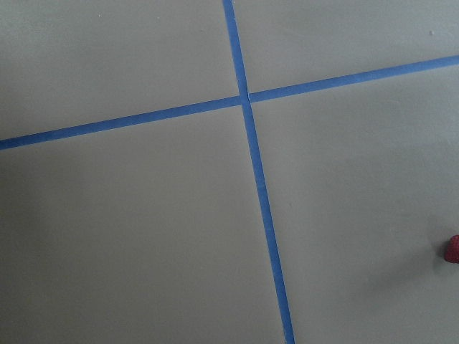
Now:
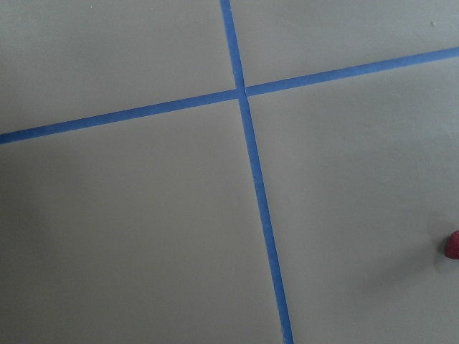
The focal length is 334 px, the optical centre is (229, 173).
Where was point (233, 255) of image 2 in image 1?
[236, 258]
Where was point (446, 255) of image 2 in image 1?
[446, 259]
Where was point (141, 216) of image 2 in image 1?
[146, 219]
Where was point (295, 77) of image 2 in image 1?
[297, 84]
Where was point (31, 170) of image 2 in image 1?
[38, 174]
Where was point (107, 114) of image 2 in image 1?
[114, 119]
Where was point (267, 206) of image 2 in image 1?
[269, 210]
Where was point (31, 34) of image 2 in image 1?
[41, 42]
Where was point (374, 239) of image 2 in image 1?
[375, 243]
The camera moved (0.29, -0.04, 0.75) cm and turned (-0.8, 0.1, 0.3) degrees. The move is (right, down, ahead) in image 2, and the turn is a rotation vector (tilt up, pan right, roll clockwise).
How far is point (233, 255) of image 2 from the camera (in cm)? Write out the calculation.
Same point in image 1: (236, 258)
Lens distortion: small
Without the rotation = (236, 258) rotated by (0.8, -0.1, -0.3) degrees = (236, 253)
Shift in x = 236 - 233 = 3 px, too small to triangulate
Depth ≈ 34.8 cm
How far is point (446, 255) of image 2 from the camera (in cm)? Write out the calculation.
Same point in image 1: (446, 259)
Lens distortion: small
Without the rotation = (446, 259) rotated by (0.8, -0.1, -0.3) degrees = (445, 253)
Shift in y = 253 - 255 = -2 px, too small to triangulate
Depth ≈ 34.1 cm
